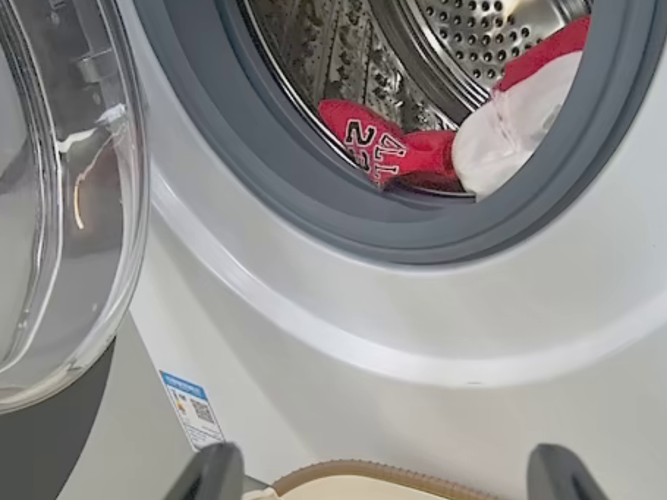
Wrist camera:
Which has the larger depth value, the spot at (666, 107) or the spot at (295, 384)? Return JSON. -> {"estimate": "spot at (295, 384)"}
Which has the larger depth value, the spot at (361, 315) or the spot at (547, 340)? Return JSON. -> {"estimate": "spot at (361, 315)"}
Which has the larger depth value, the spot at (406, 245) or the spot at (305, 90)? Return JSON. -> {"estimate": "spot at (305, 90)"}
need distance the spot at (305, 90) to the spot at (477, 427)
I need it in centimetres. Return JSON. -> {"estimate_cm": 27.1}
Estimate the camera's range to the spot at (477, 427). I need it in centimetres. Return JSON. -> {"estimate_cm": 43.4}
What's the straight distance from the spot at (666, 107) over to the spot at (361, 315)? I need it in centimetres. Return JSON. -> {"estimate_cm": 23.7}
